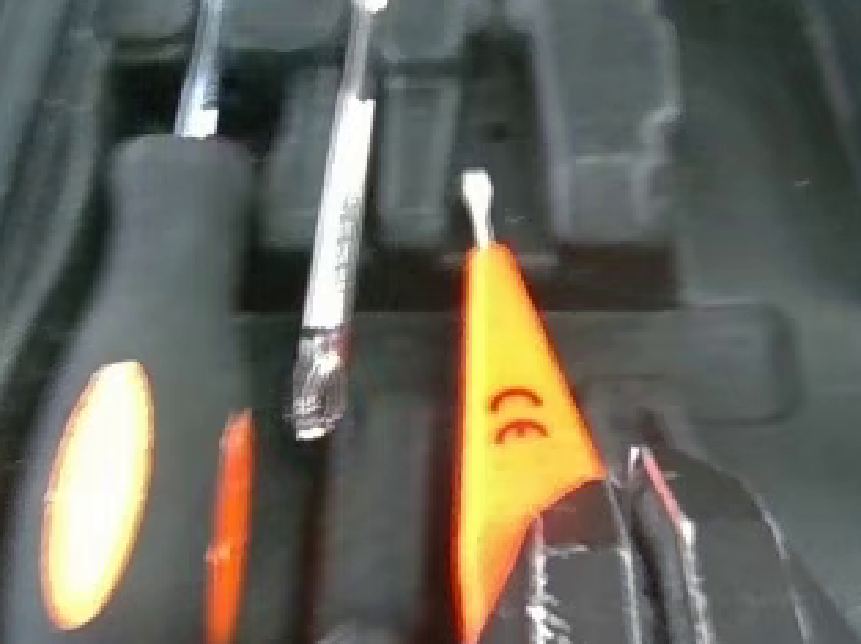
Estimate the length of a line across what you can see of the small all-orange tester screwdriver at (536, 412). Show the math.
Real size ≈ 1.2 cm
Opposite edges: (459, 410), (580, 414)
Size in pixels = √((580 − 459)² + (414 − 410)²) = 121 px
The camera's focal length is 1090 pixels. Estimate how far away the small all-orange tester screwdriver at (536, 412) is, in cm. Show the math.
Depth = focal length × real size ÷ size in pixels = 1090 × 1.2 ÷ 121 = 10.8 cm
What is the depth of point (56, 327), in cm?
12.3
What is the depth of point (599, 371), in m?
0.136
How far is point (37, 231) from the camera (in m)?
0.127
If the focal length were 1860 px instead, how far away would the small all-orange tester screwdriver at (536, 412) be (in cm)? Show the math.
Depth = focal length × real size ÷ size in pixels = 1860 × 1.2 ÷ 121 = 18.4 cm
